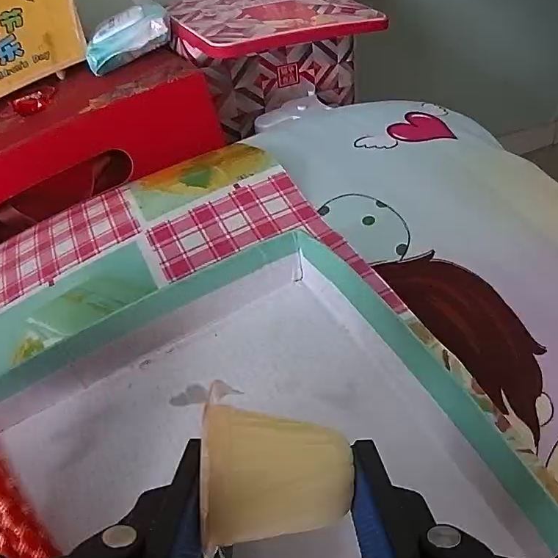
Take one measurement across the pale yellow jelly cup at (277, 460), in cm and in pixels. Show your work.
True size ~ 3.1 cm
Opposite edges: (277, 416), (277, 537)
Size in the image = 537 - 416 = 121 px
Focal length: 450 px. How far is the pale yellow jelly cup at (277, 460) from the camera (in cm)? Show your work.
Distance from the camera = focal length * true size / size in the image = 450 * 3.1 / 121 = 11.5 cm
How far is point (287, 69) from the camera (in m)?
0.432
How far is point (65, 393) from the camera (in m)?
0.197
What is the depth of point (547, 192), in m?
0.250
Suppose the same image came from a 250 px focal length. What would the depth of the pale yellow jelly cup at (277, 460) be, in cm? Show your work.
Distance from the camera = focal length * true size / size in the image = 250 * 3.1 / 121 = 6.4 cm
